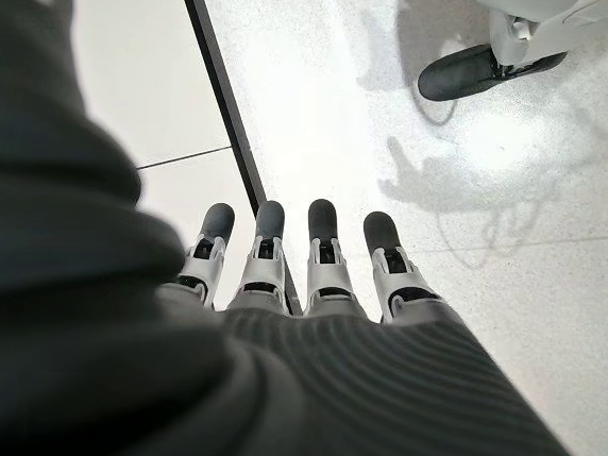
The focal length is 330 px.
How long would a straight line from pixel (192, 210) to the pale speckled floor at pixel (406, 91) be in inches? Roughly is fine. Answer: 17 inches.
Is the gap between the camera and the pale speckled floor at pixel (406, 91) smaller than 15 inches? Yes or no? Answer: No.
Which sits closer to the camera, pixel (192, 210) or pixel (540, 388), in this frame? Answer: Pixel (192, 210).
